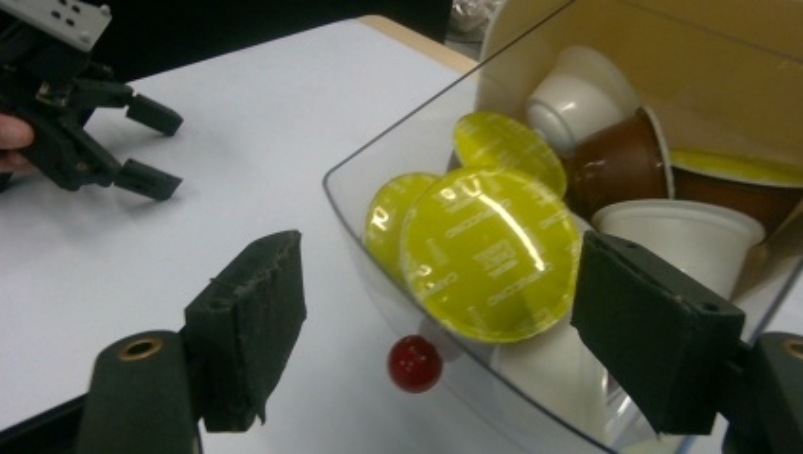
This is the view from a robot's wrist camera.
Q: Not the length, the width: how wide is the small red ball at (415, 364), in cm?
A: 1.7 cm.
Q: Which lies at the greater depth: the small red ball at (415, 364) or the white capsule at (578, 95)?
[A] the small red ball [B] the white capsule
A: B
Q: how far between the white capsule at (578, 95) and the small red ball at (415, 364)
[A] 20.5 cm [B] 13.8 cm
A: B
